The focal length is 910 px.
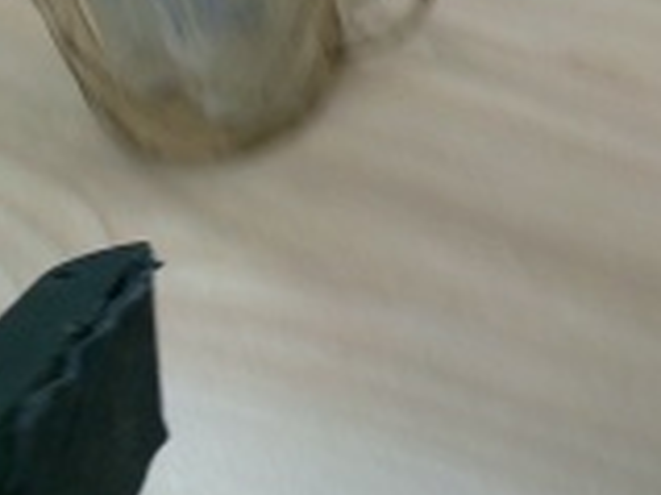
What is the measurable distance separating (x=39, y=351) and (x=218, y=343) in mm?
128

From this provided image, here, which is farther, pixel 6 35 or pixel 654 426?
pixel 6 35

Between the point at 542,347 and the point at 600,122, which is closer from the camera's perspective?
the point at 542,347

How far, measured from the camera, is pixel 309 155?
0.233 metres

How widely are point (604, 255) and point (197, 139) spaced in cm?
10.3

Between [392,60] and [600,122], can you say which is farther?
[392,60]

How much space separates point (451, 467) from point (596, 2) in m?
0.147

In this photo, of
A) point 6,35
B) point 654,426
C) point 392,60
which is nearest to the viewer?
point 654,426

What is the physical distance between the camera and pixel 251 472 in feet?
0.601

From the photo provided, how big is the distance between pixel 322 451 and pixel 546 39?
0.133 meters

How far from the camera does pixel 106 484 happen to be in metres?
0.083

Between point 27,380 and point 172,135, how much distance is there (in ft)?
0.524

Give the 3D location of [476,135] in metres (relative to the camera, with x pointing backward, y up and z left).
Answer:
(-0.230, 0.029, -0.038)

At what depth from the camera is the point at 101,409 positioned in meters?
0.081

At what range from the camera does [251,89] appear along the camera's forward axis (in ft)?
0.739

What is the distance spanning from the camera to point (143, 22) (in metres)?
0.204

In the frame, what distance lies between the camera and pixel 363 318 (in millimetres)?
201

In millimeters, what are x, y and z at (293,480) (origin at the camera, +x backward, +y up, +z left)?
(-181, -46, 7)

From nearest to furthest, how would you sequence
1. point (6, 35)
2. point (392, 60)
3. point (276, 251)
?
point (276, 251) → point (392, 60) → point (6, 35)

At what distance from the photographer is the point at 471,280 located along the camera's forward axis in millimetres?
203

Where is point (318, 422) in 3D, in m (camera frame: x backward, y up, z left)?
(-0.188, -0.036, 0.002)

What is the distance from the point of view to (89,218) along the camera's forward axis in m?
0.231

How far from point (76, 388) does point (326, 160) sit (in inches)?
6.37
